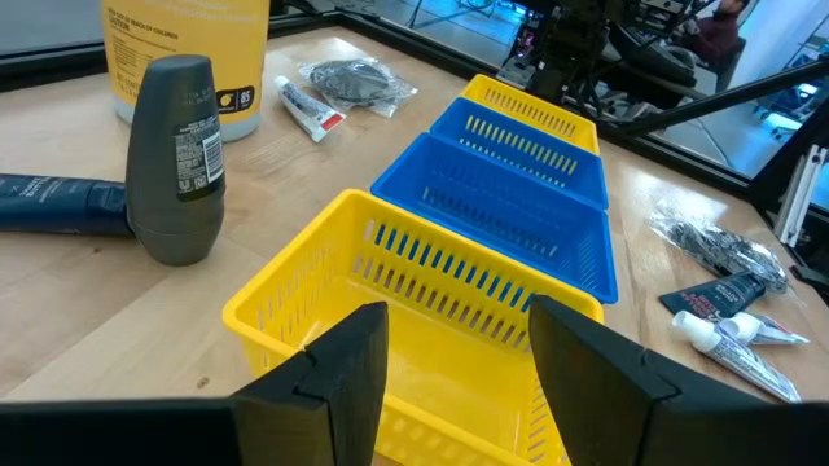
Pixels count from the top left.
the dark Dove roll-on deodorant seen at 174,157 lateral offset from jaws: Left: 118 mm
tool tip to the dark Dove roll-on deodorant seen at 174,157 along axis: 87 mm
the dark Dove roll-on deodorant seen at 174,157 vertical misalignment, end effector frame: Up: 26 mm
